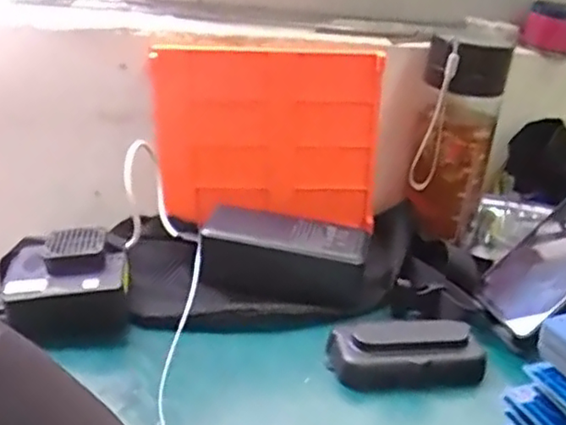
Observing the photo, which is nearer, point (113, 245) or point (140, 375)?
point (140, 375)

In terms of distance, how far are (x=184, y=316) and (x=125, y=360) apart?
0.173ft

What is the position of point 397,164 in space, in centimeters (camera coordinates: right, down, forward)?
(11.0, -4.6, 61.6)

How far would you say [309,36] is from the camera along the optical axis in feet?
1.919

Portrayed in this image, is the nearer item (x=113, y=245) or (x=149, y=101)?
(x=113, y=245)

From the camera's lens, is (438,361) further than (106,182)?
No

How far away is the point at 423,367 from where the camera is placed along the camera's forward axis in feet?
1.415

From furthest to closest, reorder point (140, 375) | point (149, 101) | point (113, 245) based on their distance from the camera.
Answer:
point (149, 101)
point (113, 245)
point (140, 375)

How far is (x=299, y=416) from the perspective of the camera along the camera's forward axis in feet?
1.349

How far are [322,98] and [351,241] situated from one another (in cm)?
12.4

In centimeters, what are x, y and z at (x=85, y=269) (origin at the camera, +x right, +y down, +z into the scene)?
(-13.7, 4.0, 46.0)

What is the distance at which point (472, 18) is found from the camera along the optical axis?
24.36 inches

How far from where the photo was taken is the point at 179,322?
0.470 m

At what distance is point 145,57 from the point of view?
536 millimetres

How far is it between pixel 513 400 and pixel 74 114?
0.424 m

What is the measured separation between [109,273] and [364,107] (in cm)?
24.8

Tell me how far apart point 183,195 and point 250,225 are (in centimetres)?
10.4

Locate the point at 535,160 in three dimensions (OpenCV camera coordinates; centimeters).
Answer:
(24.0, -4.9, 59.8)

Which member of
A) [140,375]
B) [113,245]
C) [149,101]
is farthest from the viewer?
[149,101]

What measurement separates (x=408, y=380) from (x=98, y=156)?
12.94 inches

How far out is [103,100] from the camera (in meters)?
0.561

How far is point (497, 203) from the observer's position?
0.555m

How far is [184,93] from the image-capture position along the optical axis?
1.819 ft
